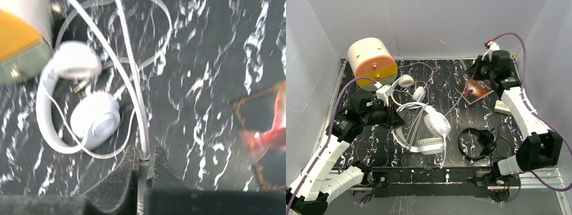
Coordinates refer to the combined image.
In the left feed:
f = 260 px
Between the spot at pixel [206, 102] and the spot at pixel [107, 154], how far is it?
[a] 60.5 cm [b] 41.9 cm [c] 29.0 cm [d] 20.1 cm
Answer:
d
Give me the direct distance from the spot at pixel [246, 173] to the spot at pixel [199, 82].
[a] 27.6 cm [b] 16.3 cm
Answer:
b
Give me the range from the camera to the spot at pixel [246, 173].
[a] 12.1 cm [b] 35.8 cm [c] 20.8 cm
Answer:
b
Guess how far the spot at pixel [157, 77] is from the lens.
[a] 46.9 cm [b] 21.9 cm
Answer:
a
